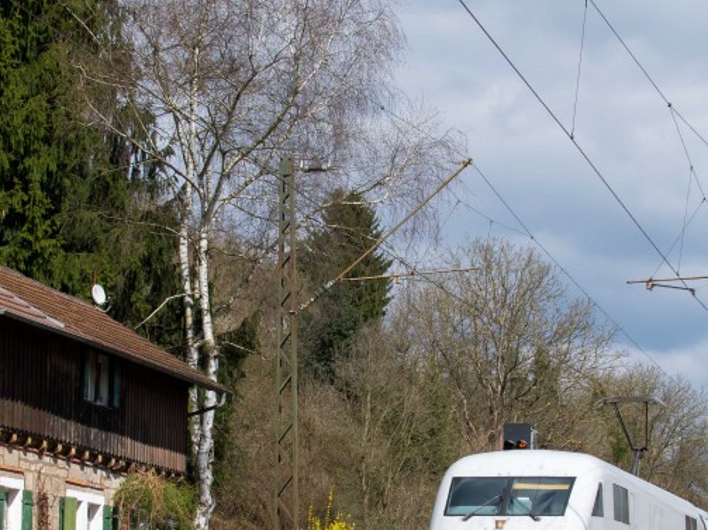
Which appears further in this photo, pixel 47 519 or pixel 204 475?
pixel 204 475

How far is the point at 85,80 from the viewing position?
123ft

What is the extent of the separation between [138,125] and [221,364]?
7971mm

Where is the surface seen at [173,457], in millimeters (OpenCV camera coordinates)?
(-4101, 4384, 38541)

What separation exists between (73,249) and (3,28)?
5.40 metres

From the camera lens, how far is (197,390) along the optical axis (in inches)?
1565

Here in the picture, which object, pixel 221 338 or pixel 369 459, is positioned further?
pixel 369 459

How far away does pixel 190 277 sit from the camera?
37.5 meters

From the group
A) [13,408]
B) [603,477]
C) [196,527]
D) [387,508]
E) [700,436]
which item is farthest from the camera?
[700,436]

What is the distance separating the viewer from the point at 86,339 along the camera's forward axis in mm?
31899

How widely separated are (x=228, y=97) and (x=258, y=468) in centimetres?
2452

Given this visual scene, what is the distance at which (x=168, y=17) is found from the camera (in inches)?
1409

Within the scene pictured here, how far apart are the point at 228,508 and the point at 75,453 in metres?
25.5

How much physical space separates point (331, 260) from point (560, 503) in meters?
15.4

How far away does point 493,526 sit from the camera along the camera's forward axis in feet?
77.1

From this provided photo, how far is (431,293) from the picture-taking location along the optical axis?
57.9 m

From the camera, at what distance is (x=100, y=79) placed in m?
36.8

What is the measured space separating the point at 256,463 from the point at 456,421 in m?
7.01

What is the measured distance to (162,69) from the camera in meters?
36.0

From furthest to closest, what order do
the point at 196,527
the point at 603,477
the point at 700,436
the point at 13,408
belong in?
the point at 700,436 > the point at 196,527 > the point at 13,408 > the point at 603,477

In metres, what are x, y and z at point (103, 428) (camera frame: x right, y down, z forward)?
(-5.16, 3.36, 34.88)

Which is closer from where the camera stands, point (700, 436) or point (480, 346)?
point (480, 346)

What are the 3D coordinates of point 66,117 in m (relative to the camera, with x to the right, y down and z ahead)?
(-6.54, -3.35, 39.10)
